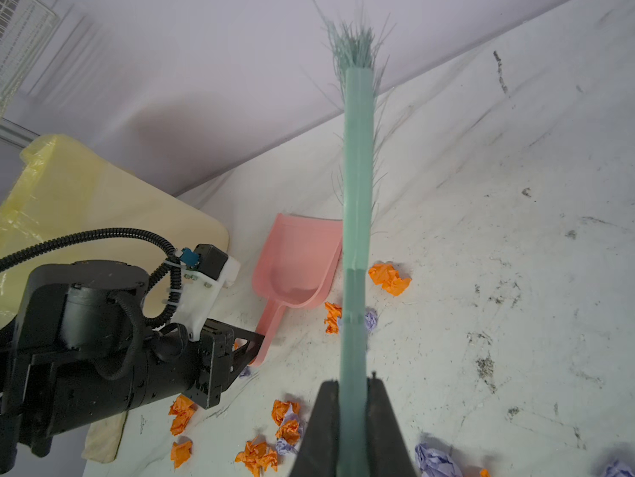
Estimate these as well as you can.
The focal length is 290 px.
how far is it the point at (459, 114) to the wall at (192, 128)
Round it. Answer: 51 cm
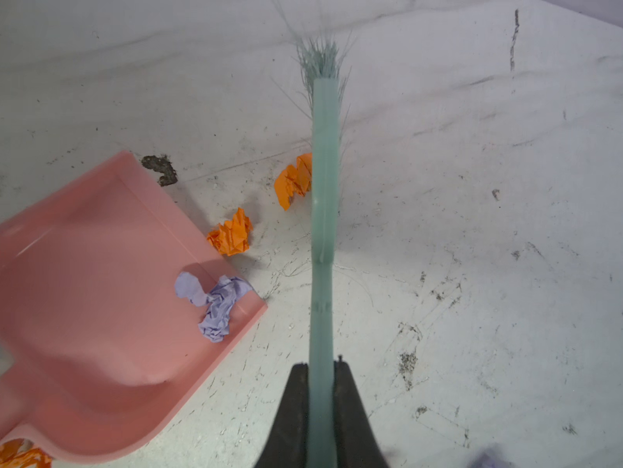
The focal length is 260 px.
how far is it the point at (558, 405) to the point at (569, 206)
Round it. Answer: 17 cm
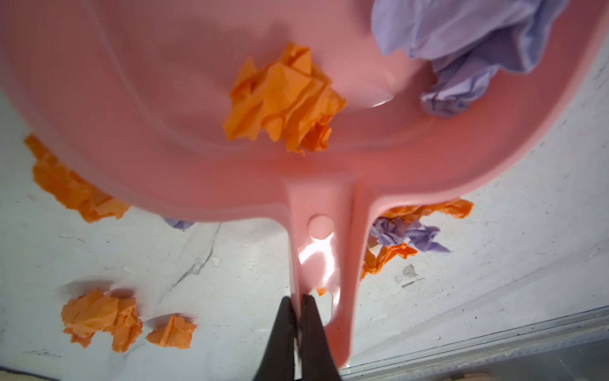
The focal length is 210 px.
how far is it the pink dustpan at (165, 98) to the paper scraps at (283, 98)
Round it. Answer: 5 cm
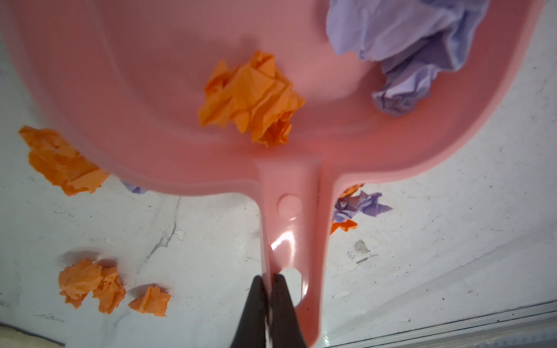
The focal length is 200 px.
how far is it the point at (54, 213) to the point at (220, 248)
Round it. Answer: 12 cm
